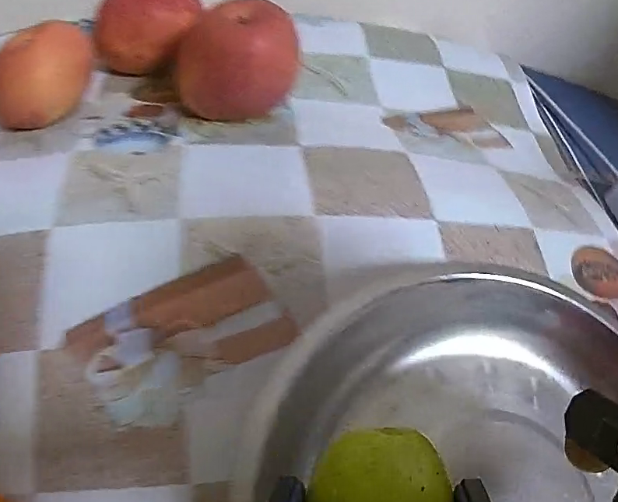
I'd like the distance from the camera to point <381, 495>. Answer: Close to 9.6 cm.
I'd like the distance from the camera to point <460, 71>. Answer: Close to 37.6 cm.
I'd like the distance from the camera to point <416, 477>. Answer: Close to 9.9 cm.
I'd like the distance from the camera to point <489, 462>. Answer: Close to 18.5 cm.
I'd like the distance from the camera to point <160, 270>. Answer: Close to 21.0 cm.
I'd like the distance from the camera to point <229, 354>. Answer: Close to 19.5 cm.
